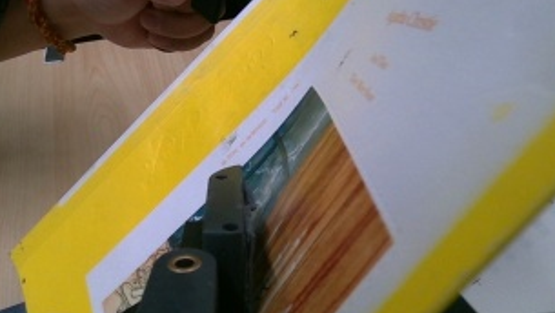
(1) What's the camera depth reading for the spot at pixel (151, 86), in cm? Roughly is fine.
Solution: About 41 cm
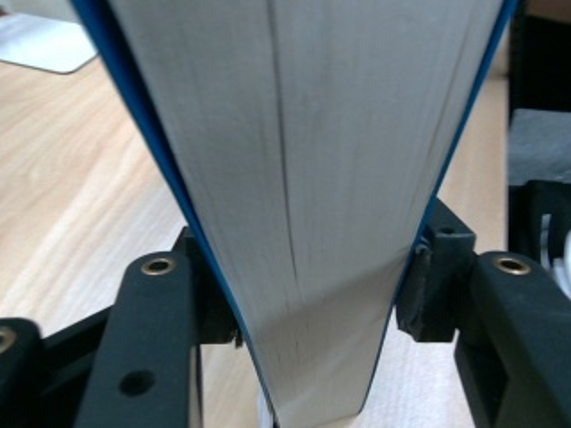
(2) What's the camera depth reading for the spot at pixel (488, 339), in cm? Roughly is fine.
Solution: About 7 cm
